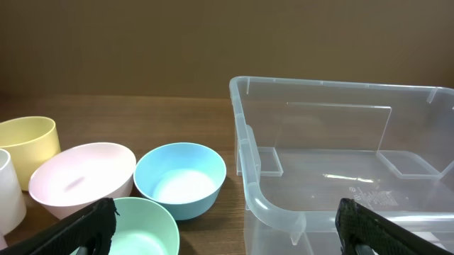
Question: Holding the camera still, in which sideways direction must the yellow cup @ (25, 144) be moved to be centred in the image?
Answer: right

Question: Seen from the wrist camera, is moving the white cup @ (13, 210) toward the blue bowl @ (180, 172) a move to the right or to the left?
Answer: right

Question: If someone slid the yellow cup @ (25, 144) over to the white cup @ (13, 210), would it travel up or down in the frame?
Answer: down

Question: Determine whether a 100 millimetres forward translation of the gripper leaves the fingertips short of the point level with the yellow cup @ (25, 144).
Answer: yep

